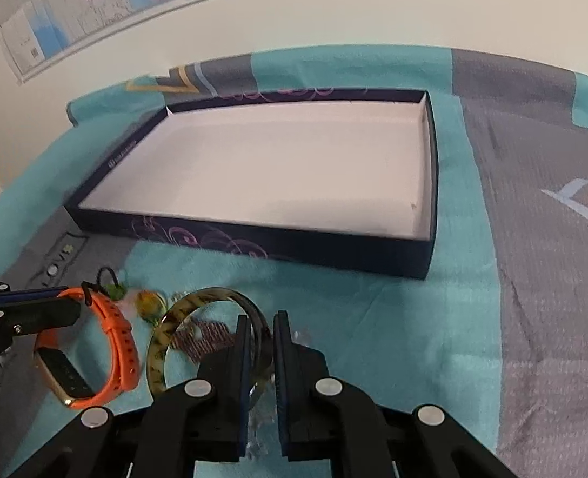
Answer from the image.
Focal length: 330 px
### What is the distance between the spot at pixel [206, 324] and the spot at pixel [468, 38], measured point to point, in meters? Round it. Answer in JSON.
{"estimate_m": 0.40}

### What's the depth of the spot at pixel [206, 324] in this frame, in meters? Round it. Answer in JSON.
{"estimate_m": 0.18}

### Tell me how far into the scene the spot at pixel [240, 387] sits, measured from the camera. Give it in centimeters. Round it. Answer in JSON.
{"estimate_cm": 8}

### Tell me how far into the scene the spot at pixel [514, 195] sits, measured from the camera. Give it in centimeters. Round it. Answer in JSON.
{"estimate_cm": 20}

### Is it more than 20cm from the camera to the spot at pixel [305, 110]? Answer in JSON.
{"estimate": true}

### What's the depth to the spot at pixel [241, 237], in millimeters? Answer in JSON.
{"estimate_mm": 197}

